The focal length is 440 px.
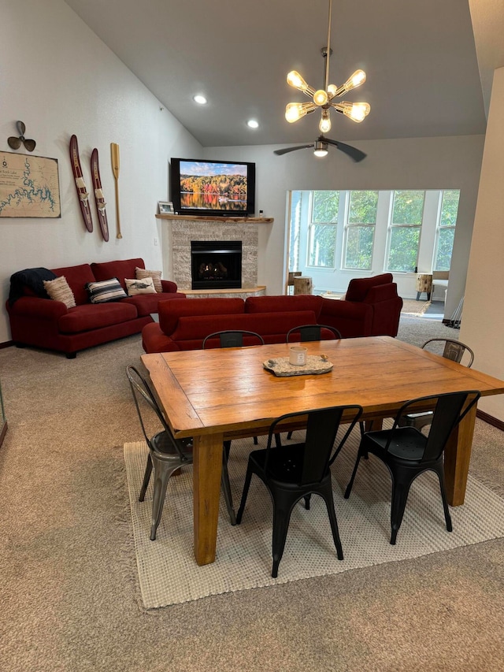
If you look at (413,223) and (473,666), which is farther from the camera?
(413,223)

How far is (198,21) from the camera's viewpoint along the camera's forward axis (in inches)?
204

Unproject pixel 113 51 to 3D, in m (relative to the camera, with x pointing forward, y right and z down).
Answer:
(6.23, -1.96, -4.03)

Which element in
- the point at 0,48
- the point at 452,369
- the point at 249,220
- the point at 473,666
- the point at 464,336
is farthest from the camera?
the point at 249,220

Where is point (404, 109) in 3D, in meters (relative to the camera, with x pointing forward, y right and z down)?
(6.33, 2.19, -3.25)

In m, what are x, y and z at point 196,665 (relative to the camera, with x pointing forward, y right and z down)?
(1.58, -0.20, 1.18)

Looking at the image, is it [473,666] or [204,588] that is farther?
[204,588]

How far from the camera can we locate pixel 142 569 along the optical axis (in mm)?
2014

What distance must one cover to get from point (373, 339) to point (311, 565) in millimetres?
1659

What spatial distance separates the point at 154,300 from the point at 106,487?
12.7 ft

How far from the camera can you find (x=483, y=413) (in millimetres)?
3672

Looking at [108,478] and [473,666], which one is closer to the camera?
[473,666]

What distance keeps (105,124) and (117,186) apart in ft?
2.76

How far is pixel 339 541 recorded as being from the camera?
6.89 feet

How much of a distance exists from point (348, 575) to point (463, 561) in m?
0.59

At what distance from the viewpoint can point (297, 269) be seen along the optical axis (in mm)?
11094

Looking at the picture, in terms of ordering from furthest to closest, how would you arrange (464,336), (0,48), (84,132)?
(84,132) > (0,48) > (464,336)

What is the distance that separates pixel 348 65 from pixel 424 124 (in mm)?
1902

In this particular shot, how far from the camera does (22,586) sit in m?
1.90

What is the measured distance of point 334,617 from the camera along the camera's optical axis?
179 cm

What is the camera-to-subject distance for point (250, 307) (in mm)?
3867

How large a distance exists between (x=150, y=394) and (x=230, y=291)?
20.4 ft

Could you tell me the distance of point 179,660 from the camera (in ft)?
5.23
